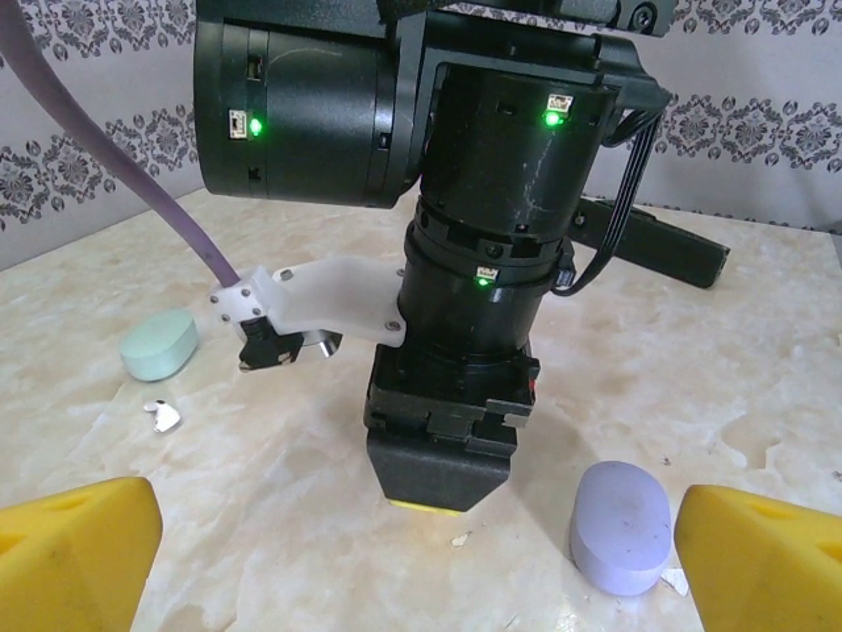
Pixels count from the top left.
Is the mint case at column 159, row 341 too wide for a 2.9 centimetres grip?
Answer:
yes
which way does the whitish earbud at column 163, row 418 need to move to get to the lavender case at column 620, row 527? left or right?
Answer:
right
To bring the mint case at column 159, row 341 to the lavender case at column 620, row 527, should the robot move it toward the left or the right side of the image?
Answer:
right
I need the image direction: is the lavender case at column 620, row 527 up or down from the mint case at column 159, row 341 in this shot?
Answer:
down
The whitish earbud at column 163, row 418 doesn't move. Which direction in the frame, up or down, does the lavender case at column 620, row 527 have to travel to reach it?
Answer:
up
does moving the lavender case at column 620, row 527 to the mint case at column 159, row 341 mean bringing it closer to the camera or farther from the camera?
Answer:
farther
